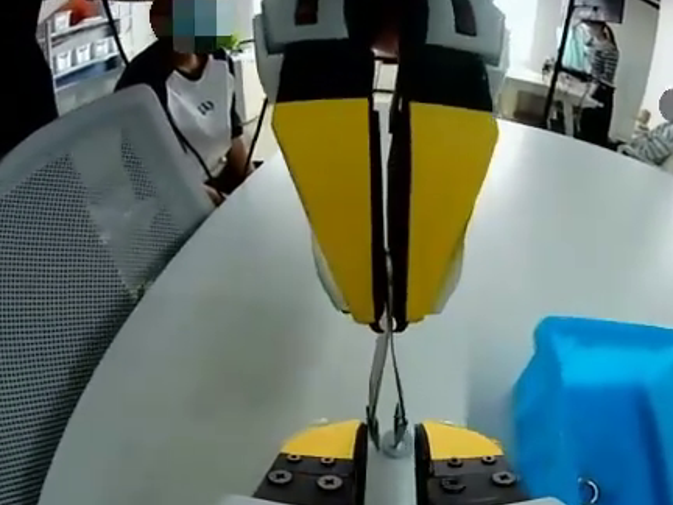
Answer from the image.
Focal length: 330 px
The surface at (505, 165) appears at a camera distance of 0.403 metres.
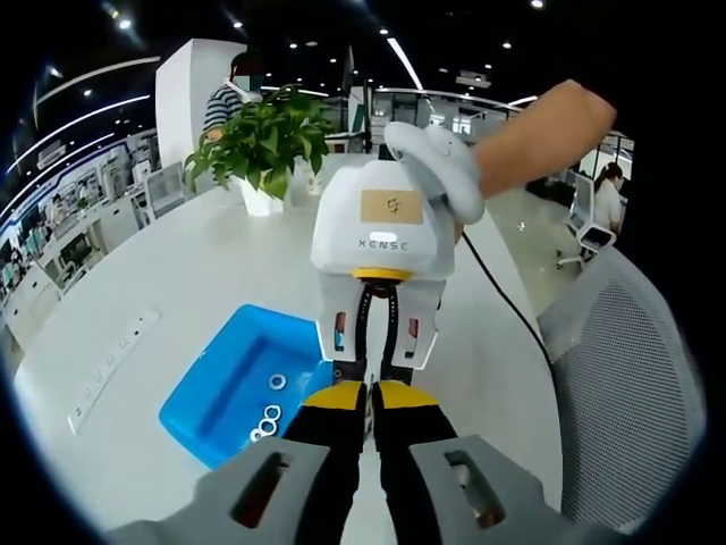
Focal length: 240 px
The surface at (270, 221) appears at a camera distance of 0.563 metres.
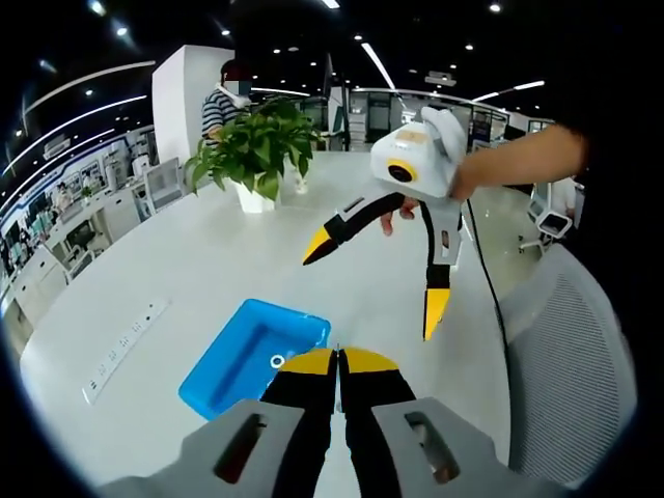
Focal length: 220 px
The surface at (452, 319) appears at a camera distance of 0.297 metres.
